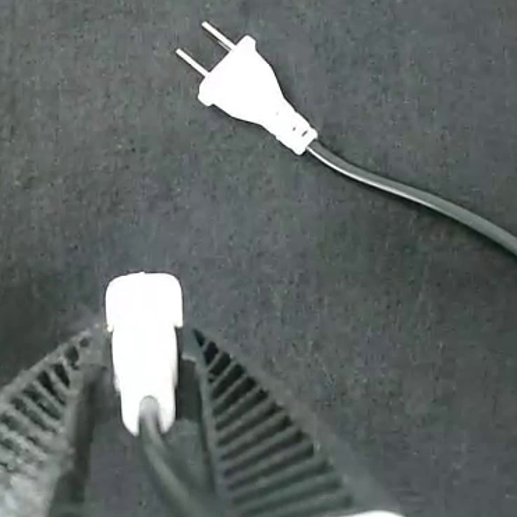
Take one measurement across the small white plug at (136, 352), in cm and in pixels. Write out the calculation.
Physical size ≈ 1.3 cm
Edges: (112, 354), (177, 351)
Apparent size = sqrt((177 - 112)^2 + (354 - 351)^2) = 65 px
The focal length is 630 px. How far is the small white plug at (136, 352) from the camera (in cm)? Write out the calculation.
Depth = focal length * physical size / apparent size = 630 * 1.3 / 65 = 12.6 cm
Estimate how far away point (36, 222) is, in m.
0.22
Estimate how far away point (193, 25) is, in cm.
21.9
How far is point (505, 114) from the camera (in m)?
0.19
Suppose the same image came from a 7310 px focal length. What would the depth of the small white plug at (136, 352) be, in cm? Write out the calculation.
Depth = focal length * physical size / apparent size = 7310 * 1.3 / 65 = 146.2 cm
